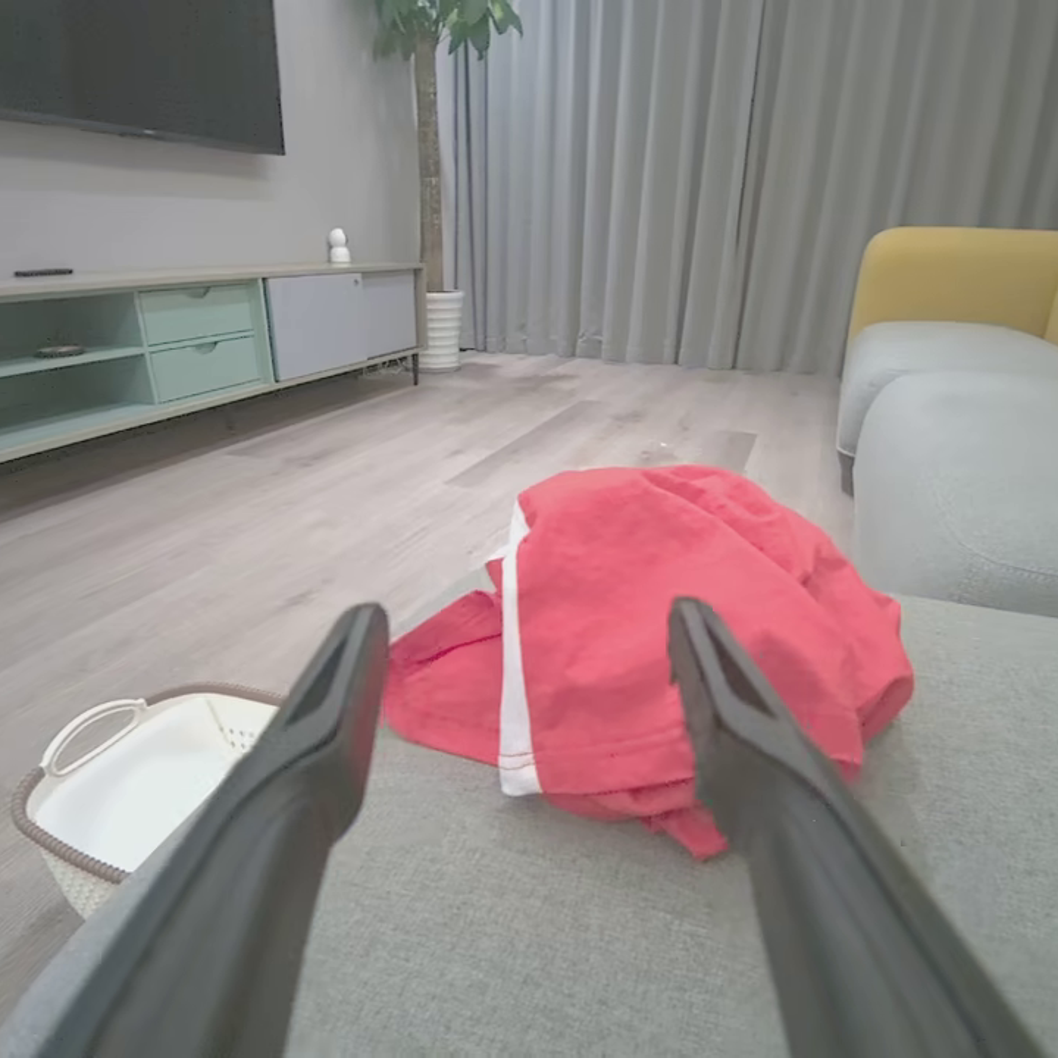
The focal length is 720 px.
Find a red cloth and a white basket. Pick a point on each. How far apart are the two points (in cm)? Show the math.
Red cloth: pixel (651, 534), depth ~ 32.1 cm
White basket: pixel (103, 803), depth ~ 68.8 cm
Difference in the image plane ~ 52.9 cm
Depth difference = 68.8 - 32.1 = 36.7 cm
Straight-line distance = sqrt(difference in the image plane**2 + depth difference**2) = sqrt(52.9**2 + 36.7**2) = 64.4 cm
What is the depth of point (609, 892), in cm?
26.6
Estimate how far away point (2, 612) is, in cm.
123.9
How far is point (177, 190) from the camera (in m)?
2.265
